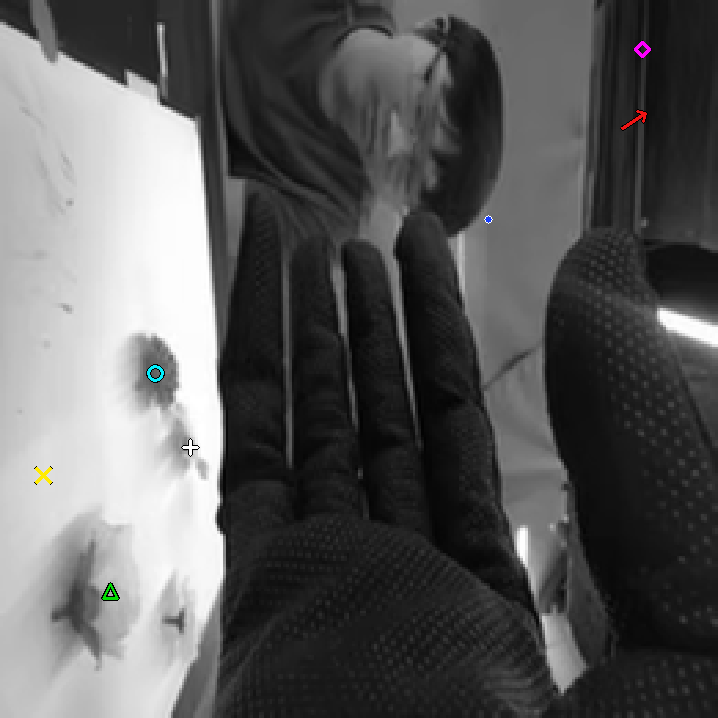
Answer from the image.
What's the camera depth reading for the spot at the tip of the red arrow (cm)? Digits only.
222.6
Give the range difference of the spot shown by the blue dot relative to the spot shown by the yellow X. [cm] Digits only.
116.0
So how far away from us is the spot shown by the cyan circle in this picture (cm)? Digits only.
28.1
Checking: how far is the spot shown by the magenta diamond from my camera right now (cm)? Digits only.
224.6
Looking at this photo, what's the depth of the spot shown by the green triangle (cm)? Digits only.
20.2
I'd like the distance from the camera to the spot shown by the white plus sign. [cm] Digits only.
33.6
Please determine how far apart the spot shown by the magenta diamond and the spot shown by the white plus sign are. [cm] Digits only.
293.0
